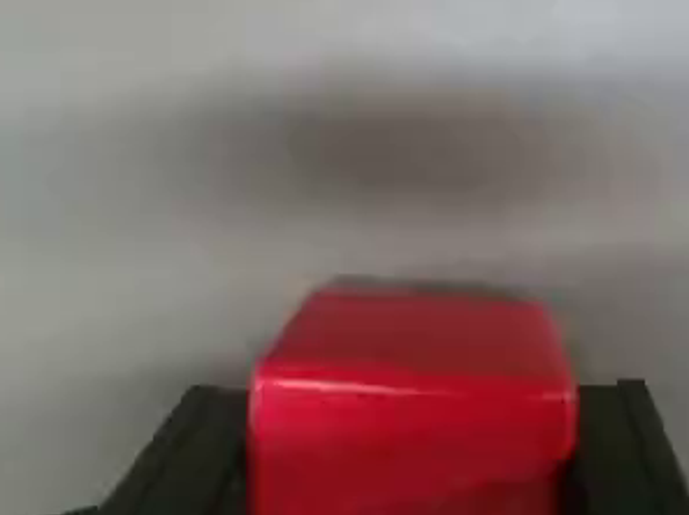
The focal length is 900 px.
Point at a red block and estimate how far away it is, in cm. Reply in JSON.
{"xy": [407, 472], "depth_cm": 12.4}
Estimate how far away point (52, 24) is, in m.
0.192
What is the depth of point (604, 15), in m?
0.192
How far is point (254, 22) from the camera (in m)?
0.192
